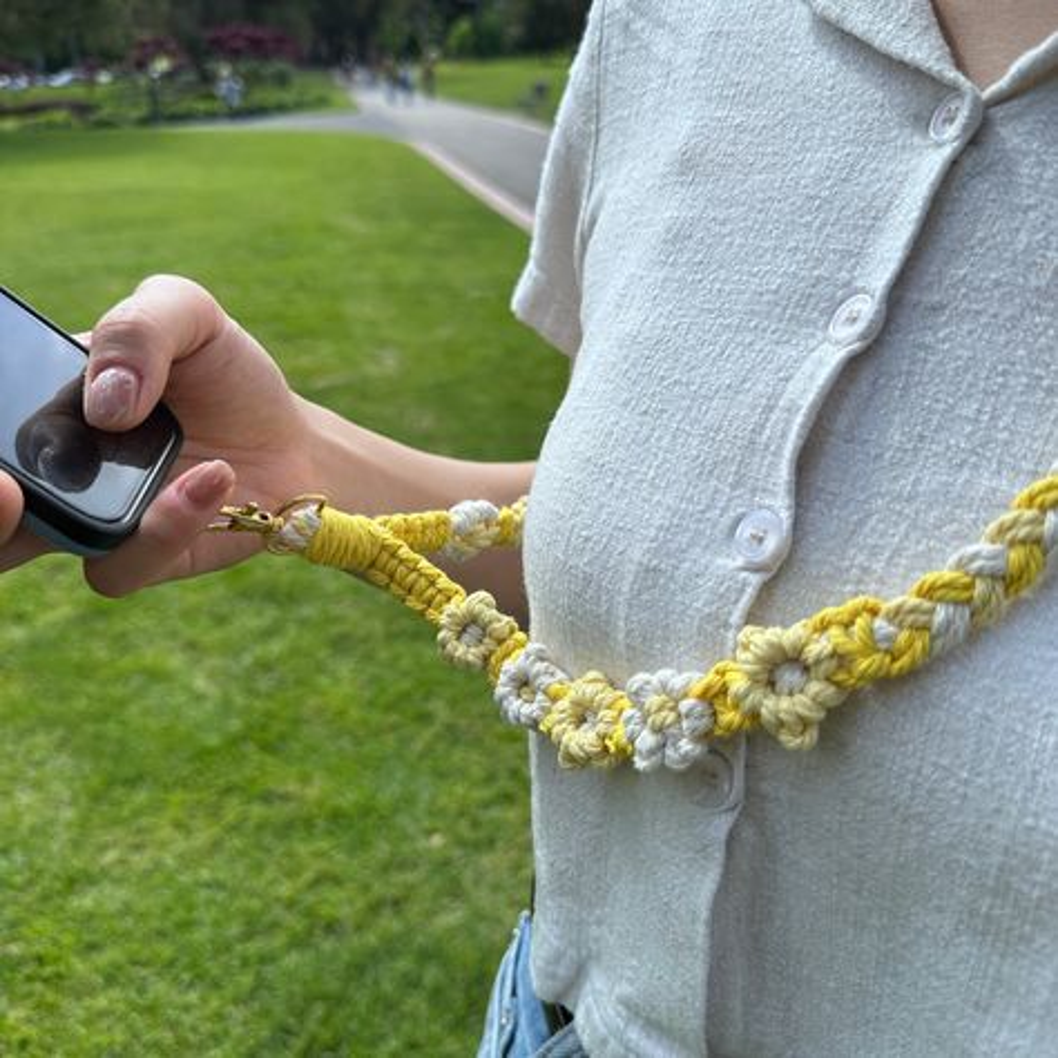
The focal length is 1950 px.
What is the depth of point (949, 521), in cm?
58.0
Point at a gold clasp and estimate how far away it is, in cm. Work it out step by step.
Position in the image: (264, 518)
Opposite edges: (210, 530), (324, 505)
Apparent size = sqrt((324 - 210)^2 + (530 - 505)^2) = 117 px
Actual size: about 3.6 cm
Distance from the camera = focal length * actual size / apparent size = 1950 * 3.6 / 117 = 60.0 cm
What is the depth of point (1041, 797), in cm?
57.4
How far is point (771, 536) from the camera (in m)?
0.581
